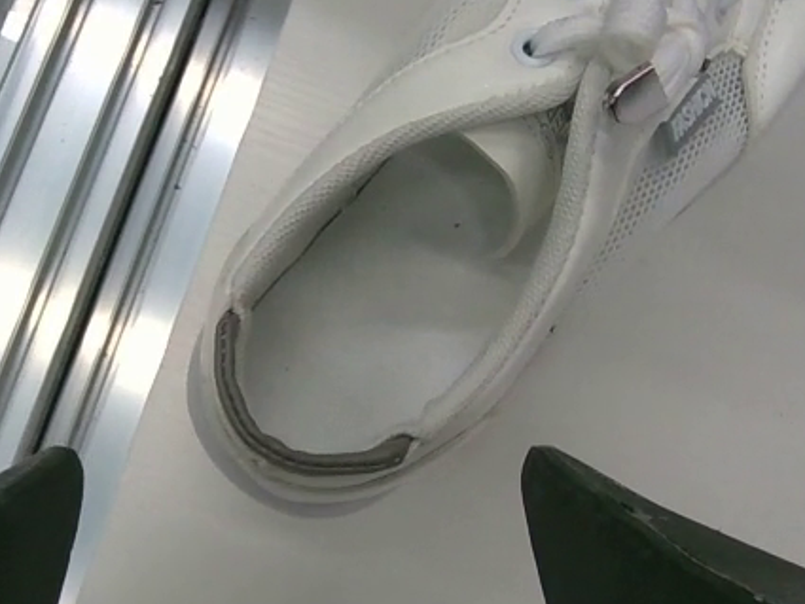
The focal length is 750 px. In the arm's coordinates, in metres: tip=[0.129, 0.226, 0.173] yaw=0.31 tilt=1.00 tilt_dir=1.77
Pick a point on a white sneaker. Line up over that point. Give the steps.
White sneaker: at (607, 55)
Spot straight below the gripper: (299, 470)
Error right in the image ≈ 0.053 m
Error up in the image ≈ 0.077 m
Image right, in the arm's axes = (cos(yaw), sin(yaw)) = (cos(0.31), sin(0.31)) = (0.952, 0.305)
Image up, in the arm's axes = (-sin(yaw), cos(yaw)) = (-0.305, 0.952)
Move = error right × image right + error up × image up = 0.053 × (0.952, 0.305) + 0.077 × (-0.305, 0.952) = (0.027, 0.089) m
New position = tip + move = (0.129, 0.226) + (0.027, 0.089) = (0.156, 0.315) m
Length of the move = √(0.027² + 0.089²) = 0.093 m
Lined up already (within 0.02 m)? 0.093 ≥ 0.02, so no
